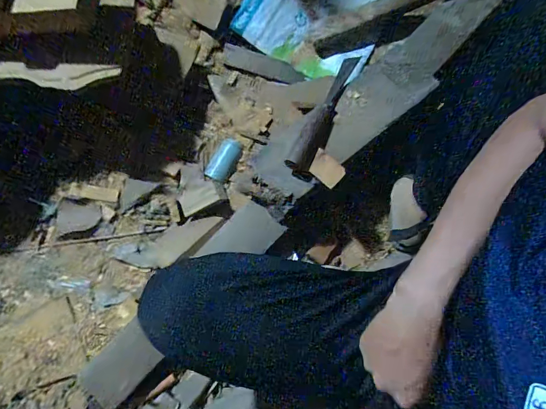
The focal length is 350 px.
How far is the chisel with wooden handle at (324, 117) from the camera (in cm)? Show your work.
Edges: (345, 58), (297, 177)
Actual size ≈ 24.0 cm
Apparent size = √((345 − 297)² + (177 − 58)²) = 128 px
Distance from the camera = focal length × actual size / apparent size = 350 × 24.0 / 128 = 65.6 cm
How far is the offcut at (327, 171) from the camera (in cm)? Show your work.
Edges: (315, 154), (343, 177)
Actual size ≈ 6.4 cm
Apparent size = √((343 − 315)² + (177 − 154)²) = 36 px
Distance from the camera = focal length × actual size / apparent size = 350 × 6.4 / 36 = 62.2 cm
